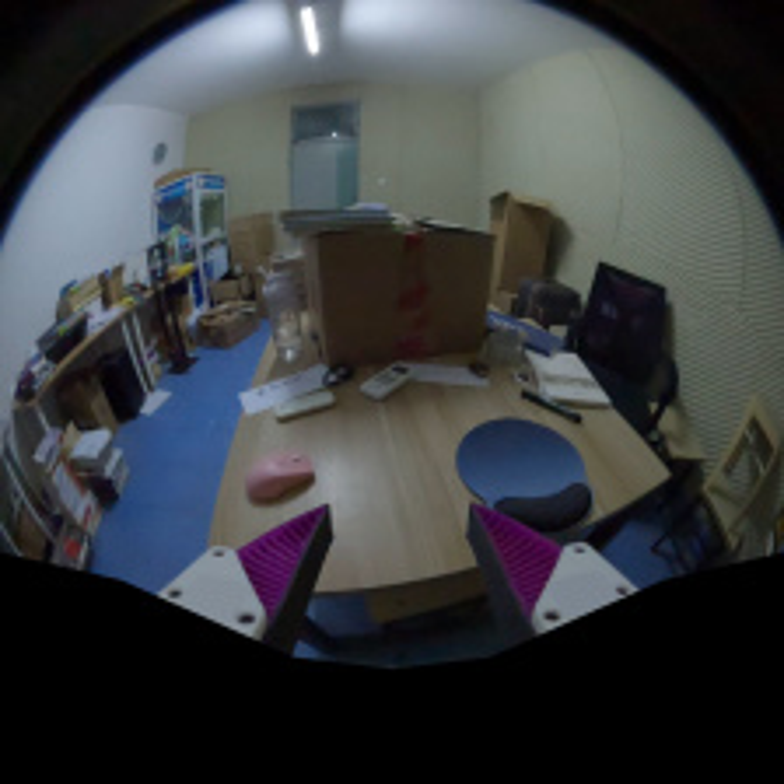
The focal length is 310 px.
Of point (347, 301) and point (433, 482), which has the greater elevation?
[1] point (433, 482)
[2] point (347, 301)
[2]

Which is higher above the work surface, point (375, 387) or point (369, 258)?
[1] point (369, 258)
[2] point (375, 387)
[1]

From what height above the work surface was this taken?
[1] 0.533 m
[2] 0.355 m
[2]

